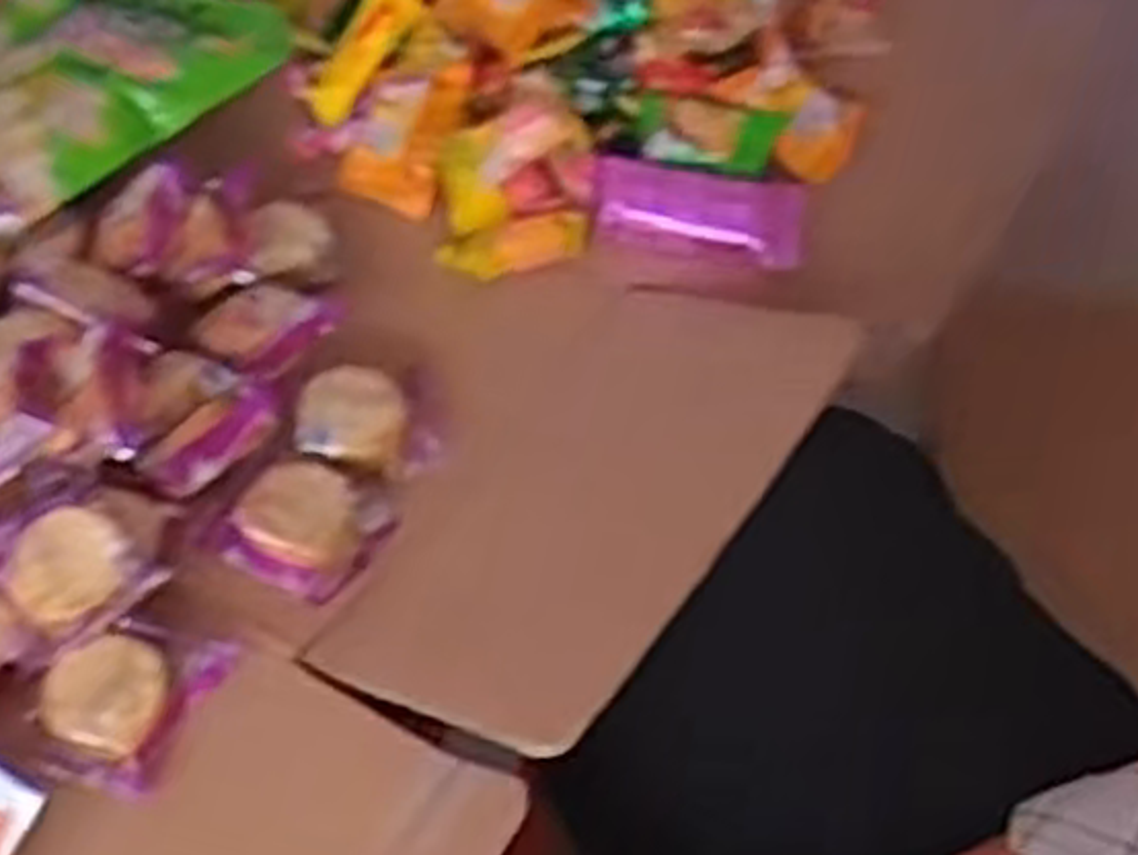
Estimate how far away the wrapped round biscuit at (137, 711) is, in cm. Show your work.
Endpoints: (41, 770), (238, 650)
Real span: about 7.6 cm
Span in pixels = sqrt((238 - 41)^2 + (770 - 650)^2) = 231 px
Focal length: about 1610 px
Depth = focal length * real span / span in pixels = 1610 * 7.6 / 231 = 53.0 cm
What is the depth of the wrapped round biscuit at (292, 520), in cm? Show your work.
Endpoints: (234, 498), (369, 556)
Real span: about 5.2 cm
Span in pixels = sqrt((369 - 234)^2 + (556 - 498)^2) = 147 px
Depth = focal length * real span / span in pixels = 1610 * 5.2 / 147 = 57.0 cm
